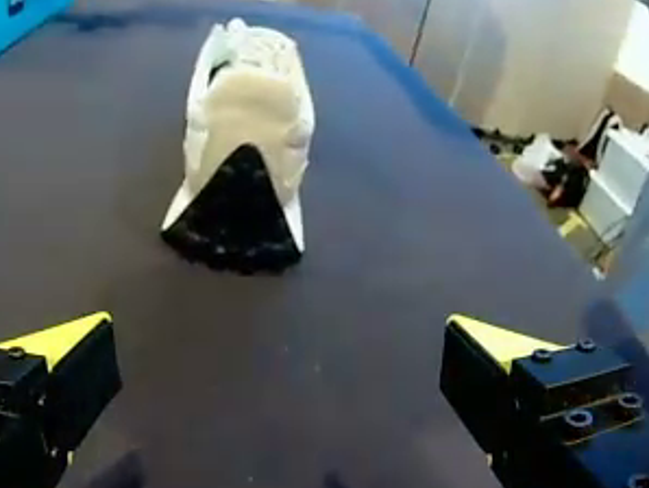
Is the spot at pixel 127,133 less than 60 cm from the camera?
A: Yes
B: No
A
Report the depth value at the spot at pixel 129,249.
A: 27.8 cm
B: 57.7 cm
A
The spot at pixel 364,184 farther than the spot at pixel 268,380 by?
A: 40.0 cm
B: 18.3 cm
B
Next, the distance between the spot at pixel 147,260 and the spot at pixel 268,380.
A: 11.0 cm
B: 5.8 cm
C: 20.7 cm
A
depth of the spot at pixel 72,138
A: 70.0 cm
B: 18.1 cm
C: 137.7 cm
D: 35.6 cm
D
